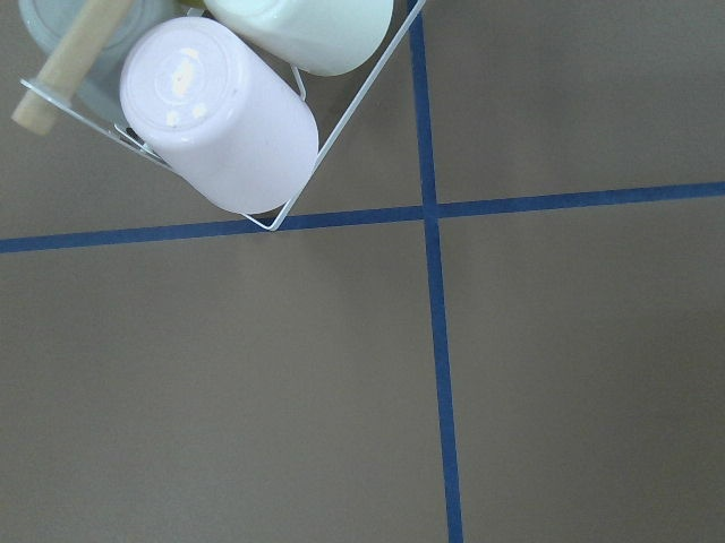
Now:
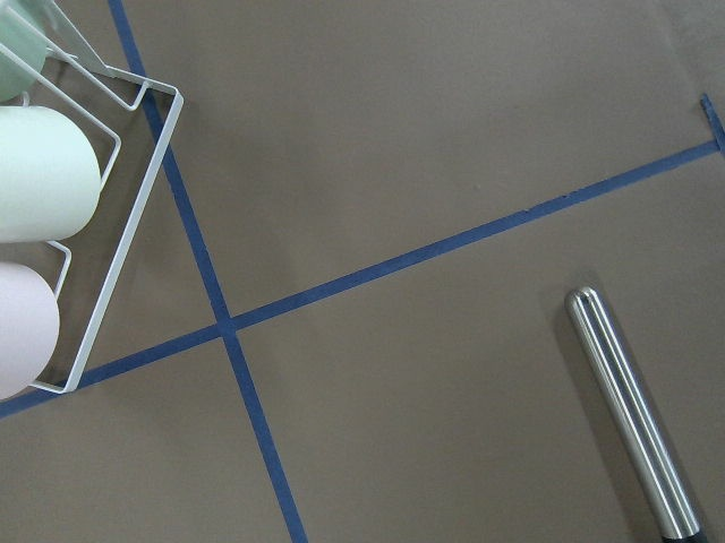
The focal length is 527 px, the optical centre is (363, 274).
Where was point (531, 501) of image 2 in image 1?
[681, 467]
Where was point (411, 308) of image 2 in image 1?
[621, 245]
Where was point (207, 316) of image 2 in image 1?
[415, 196]
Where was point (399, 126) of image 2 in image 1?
[666, 51]
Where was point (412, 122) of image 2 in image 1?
[682, 51]
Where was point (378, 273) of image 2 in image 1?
[598, 200]
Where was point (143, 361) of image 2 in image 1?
[343, 221]
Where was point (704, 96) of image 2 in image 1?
out of view
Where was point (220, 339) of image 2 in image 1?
[421, 222]
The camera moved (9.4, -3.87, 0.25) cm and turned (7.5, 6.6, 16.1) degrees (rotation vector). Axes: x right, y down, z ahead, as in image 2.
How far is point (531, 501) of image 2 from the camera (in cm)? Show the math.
Same point in image 1: (681, 467)
Lens distortion: small
Corrected for the turn = (681, 467) rotated by (-7.5, -6.6, -16.1) degrees = (664, 445)
Parallax in x = 664 - 531 = 133 px
Pixels from centre = 664 - 363 = 301 px
Depth = (focal length * move right - pixels from centre * move ahead) / parallax = (527 * 9.4 - 301 * 0.25) / 133 = (4953.8 - 75.25) / 133 = 4878.55 / 133 = 36.7 cm
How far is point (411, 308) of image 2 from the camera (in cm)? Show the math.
Same point in image 1: (621, 245)
Lens distortion: small
Corrected for the turn = (621, 245) rotated by (-7.5, -6.6, -16.1) degrees = (541, 254)
Parallax in x = 541 - 411 = 130 px
Pixels from centre = 541 - 363 = 178 px
Depth = (focal length * move right - pixels from centre * move ahead) / parallax = (527 * 9.4 - 178 * 0.25) / 130 = (4953.8 - 44.5) / 130 = 4909.3 / 130 = 37.8 cm
